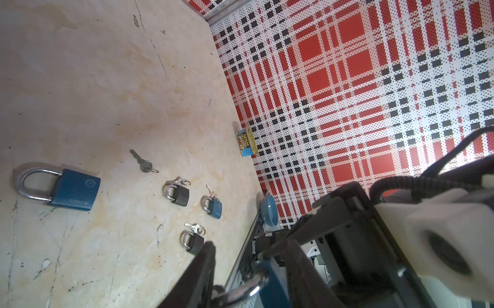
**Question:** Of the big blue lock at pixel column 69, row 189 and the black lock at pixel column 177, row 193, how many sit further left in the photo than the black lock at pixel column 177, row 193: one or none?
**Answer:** One.

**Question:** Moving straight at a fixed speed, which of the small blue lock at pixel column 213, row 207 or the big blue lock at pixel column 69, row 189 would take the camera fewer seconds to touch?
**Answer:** The big blue lock.

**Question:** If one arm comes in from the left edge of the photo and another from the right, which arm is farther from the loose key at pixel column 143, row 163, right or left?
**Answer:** Right.

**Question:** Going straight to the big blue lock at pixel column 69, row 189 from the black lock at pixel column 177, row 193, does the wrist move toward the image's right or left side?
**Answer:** Left.

